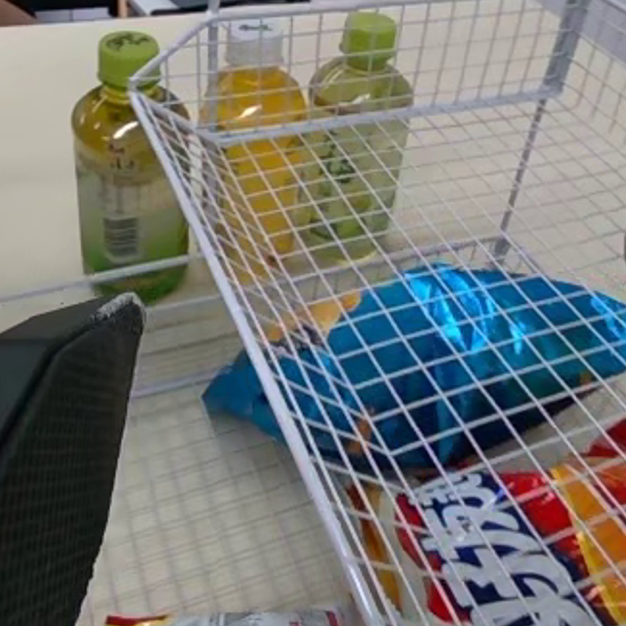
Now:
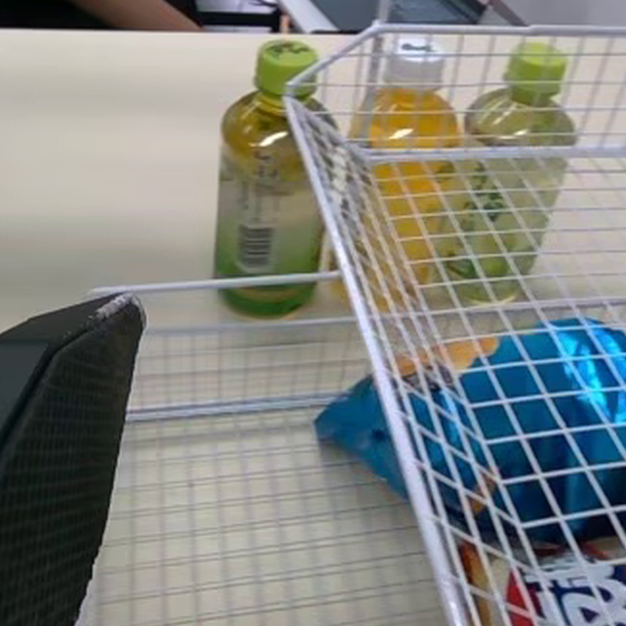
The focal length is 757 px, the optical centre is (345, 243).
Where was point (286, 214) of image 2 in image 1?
[148, 202]
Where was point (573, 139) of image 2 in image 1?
[408, 101]
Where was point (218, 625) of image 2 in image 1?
[136, 601]
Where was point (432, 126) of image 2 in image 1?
[276, 103]
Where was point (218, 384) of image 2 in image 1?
hidden
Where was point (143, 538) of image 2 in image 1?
hidden
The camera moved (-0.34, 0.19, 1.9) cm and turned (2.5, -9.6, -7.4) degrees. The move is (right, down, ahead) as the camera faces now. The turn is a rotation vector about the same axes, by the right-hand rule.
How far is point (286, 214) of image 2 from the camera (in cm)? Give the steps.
Same point in image 1: (148, 202)
Lens distortion: small
Corrected for the turn = (148, 202) rotated by (-2.5, 9.6, 7.4) degrees = (283, 220)
Disparity in y = 220 - 214 = 6 px, too small to triangulate
Depth ≈ 37.4 cm
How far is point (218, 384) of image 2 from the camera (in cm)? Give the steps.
Same point in image 1: hidden, so can't triangulate
Depth ≈ 37.6 cm
